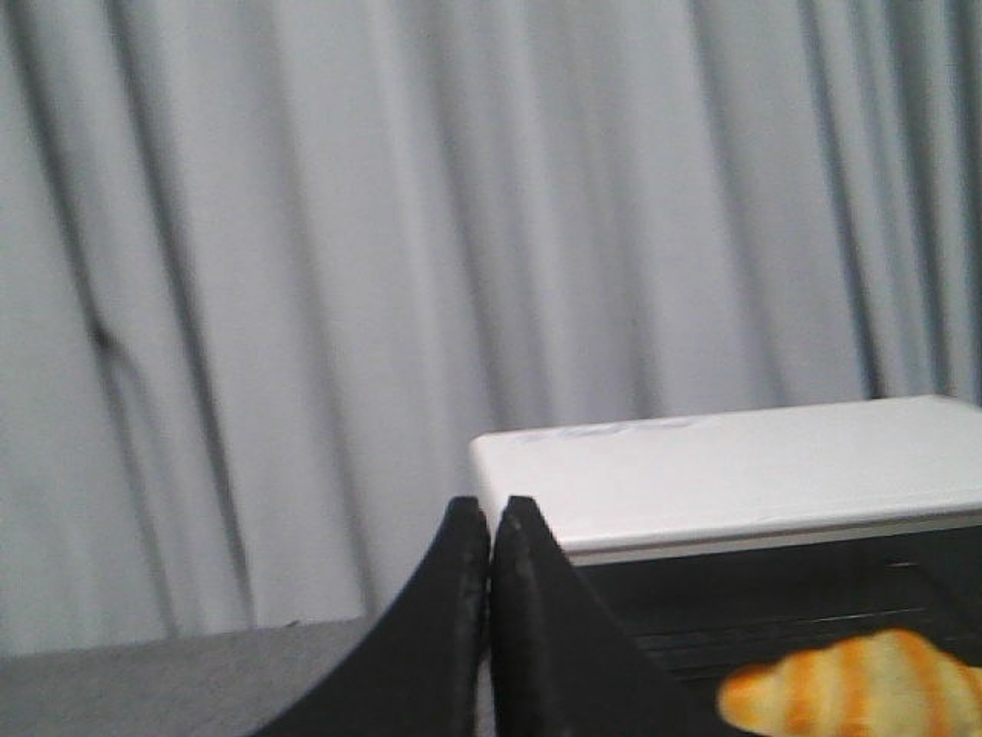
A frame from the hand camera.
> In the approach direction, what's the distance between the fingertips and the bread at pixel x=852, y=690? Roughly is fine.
8 inches
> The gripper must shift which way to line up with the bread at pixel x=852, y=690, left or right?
right
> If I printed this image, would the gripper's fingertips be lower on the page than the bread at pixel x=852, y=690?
no
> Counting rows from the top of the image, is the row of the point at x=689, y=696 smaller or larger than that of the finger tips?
larger
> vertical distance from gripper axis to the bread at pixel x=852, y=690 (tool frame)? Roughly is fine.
9 inches down
